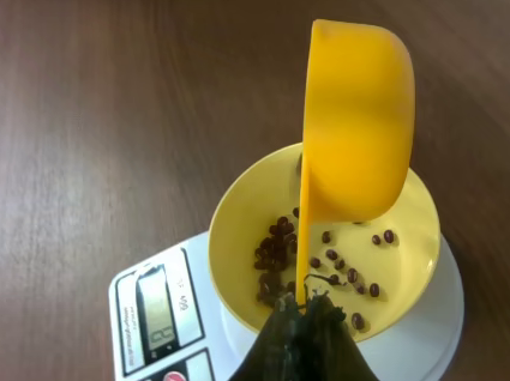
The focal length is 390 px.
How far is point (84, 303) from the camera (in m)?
0.287
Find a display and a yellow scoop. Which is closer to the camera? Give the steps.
Display: pixel (160, 327), depth ≈ 25.0 cm
Yellow scoop: pixel (359, 90), depth ≈ 10.3 cm
Comparison: 10.3 < 25.0
Closer: yellow scoop
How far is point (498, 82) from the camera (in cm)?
36.8
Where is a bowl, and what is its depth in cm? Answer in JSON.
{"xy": [394, 266], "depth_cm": 22.8}
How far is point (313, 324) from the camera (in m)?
0.078
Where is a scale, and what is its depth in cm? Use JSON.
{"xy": [184, 342], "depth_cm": 24.0}
